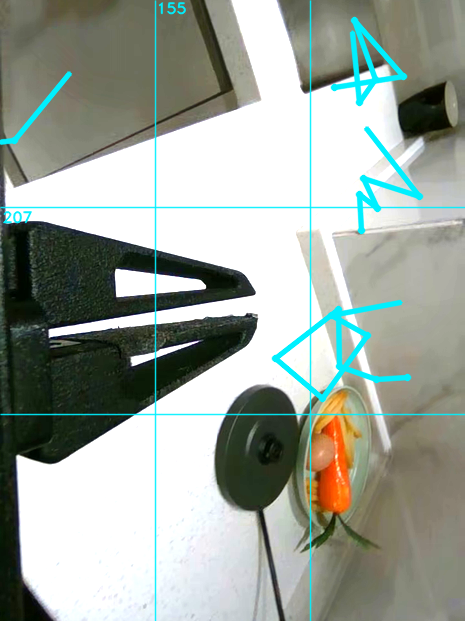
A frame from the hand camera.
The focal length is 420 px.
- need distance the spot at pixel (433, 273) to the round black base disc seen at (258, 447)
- Roughly 11.4 inches
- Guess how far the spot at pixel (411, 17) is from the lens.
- Roughly 32.0 inches
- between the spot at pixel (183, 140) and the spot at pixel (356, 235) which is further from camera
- The spot at pixel (356, 235)
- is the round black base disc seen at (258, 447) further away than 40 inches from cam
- No
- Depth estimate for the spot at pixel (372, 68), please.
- Roughly 30.3 inches
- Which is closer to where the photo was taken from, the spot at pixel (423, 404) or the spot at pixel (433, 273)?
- The spot at pixel (433, 273)
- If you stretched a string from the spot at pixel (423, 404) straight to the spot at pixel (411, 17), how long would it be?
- Roughly 30.4 inches
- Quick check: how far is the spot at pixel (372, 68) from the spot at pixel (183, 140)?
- Roughly 22.3 inches
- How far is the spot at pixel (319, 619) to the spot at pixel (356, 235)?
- Roughly 18.9 inches
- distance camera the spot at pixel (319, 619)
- Roughly 21.3 inches
